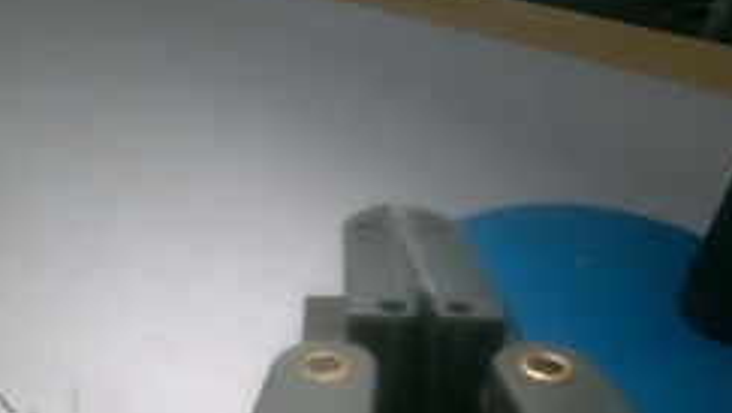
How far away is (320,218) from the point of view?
251 millimetres

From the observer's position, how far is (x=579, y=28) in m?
0.417

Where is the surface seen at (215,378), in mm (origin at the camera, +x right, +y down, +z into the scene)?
(-46, 52, 194)

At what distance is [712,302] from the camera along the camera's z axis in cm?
16.9

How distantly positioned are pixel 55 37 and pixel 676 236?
342mm

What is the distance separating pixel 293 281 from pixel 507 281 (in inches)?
2.97

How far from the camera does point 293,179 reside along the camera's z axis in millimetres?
270

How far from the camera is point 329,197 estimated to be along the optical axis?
262 mm

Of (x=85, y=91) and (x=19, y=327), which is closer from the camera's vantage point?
(x=19, y=327)

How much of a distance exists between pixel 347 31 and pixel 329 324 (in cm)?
31.3

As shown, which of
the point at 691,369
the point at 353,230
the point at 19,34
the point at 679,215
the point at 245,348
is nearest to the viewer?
the point at 353,230

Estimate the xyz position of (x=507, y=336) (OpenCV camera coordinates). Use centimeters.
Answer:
(1.7, 1.6, 7.9)

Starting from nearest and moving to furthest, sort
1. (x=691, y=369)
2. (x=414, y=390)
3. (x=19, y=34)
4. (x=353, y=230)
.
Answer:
(x=414, y=390) < (x=353, y=230) < (x=691, y=369) < (x=19, y=34)

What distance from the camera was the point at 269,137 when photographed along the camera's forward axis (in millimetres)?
295

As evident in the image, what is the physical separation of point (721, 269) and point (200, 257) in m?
0.164

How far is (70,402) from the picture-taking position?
0.615ft

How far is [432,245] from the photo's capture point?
98 mm

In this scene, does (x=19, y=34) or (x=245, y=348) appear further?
(x=19, y=34)

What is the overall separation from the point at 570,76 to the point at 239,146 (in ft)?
0.550

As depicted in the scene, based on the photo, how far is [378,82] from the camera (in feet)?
1.085

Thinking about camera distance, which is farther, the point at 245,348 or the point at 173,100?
the point at 173,100

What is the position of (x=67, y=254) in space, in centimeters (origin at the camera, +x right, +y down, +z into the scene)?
(-11.0, 1.8, 23.7)
